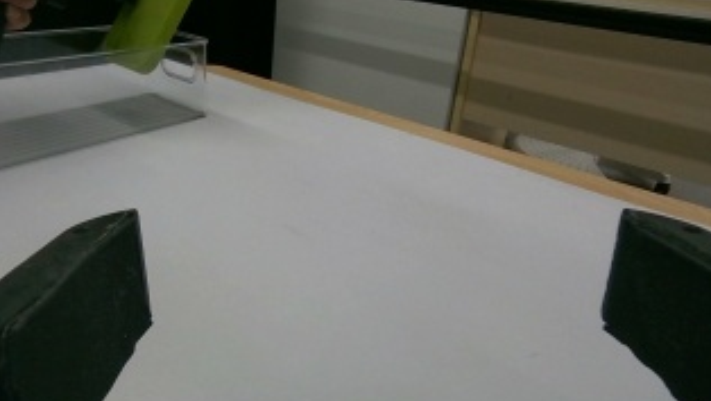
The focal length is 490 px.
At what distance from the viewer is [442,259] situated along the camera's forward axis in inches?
11.67

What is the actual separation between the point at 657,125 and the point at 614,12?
443mm

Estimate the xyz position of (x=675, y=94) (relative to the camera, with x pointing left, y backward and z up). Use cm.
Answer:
(-77.8, -122.7, 26.0)

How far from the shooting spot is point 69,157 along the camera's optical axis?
0.365 metres

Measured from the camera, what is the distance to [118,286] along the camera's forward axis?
0.274ft

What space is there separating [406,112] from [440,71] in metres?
0.180

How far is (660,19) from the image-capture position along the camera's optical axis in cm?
92.7

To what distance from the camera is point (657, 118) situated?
1.268 m

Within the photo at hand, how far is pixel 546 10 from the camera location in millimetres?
1034

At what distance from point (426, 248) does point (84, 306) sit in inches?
9.79

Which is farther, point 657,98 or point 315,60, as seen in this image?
point 315,60

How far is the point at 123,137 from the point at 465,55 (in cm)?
125.6

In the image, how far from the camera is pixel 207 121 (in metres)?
0.467

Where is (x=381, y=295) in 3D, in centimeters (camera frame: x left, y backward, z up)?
(-1.3, -25.9, -5.0)

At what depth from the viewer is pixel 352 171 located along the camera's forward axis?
0.397 meters

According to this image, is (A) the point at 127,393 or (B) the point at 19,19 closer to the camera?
(A) the point at 127,393

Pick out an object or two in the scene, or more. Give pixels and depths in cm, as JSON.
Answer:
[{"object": "tray", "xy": [23, 123], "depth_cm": 34.1}]

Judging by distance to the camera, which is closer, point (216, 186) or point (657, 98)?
point (216, 186)
